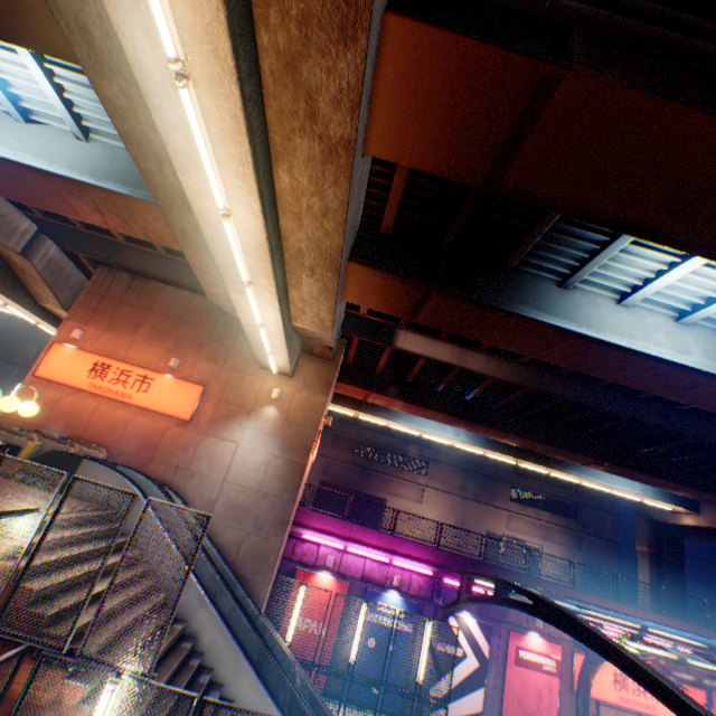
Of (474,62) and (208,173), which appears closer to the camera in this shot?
(474,62)

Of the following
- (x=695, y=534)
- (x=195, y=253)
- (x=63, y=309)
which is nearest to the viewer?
(x=195, y=253)

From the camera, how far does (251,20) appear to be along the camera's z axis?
428 centimetres

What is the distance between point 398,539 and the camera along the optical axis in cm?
1836

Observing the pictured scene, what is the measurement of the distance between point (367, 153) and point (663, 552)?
125 feet

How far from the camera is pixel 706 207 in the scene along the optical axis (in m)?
5.75

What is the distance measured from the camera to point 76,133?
9.73 m

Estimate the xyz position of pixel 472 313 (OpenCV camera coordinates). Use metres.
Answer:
(3.30, -1.27, 10.29)

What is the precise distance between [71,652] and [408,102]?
998cm

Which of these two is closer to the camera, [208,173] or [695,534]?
[208,173]

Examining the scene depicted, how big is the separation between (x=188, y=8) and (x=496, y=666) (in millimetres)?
24088

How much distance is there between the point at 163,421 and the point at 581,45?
16544 millimetres

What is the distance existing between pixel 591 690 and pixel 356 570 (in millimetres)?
12251

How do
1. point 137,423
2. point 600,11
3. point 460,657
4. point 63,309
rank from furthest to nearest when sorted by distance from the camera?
1. point 63,309
2. point 460,657
3. point 137,423
4. point 600,11

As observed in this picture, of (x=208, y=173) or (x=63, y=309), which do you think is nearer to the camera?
(x=208, y=173)

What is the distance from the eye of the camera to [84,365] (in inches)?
597

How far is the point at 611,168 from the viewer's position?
5.59 meters

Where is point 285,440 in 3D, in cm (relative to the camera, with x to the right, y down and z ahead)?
(-308, 351, 1527)

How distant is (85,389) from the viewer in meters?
14.8

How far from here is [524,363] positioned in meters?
15.3

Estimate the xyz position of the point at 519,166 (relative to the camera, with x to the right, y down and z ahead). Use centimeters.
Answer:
(269, -319, 595)

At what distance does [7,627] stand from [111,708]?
205 centimetres

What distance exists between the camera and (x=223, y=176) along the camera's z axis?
594cm
